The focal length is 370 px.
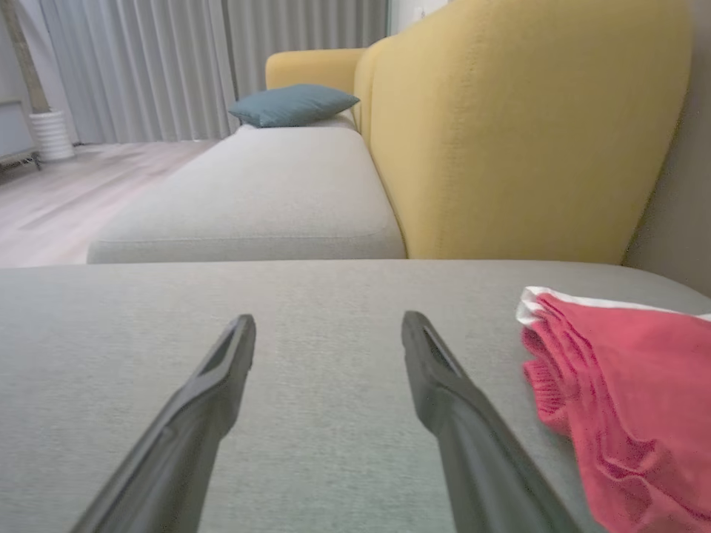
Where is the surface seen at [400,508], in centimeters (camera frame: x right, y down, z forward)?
(2.3, 12.1, 17.3)

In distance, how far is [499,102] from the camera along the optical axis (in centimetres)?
46.5

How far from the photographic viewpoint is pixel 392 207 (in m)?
0.803

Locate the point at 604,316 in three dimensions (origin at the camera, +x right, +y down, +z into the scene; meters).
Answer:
(0.160, 0.033, 0.243)

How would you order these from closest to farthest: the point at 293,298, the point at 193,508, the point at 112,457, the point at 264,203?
the point at 193,508
the point at 112,457
the point at 293,298
the point at 264,203

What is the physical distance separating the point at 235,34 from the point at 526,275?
12.209 feet

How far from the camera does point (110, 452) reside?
0.188 meters

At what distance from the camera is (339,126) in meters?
1.649

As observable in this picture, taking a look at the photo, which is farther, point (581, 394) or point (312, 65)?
point (312, 65)

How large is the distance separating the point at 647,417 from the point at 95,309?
40.9 cm

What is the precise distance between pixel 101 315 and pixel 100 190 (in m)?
2.196

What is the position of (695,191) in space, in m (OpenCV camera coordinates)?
(0.422, -0.093, 0.481)

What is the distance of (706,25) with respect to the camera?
1.518 feet

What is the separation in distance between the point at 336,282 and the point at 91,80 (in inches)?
166.05

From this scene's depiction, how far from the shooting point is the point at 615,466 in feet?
0.530

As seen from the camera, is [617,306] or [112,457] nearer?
[112,457]

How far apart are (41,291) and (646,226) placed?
0.778 m

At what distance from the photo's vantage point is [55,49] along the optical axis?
10.354 feet

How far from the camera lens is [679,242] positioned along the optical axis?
1.642ft

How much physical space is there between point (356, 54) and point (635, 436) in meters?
2.866

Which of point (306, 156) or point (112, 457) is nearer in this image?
point (112, 457)

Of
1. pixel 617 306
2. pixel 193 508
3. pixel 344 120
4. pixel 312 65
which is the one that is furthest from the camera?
pixel 312 65

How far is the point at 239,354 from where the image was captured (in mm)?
88
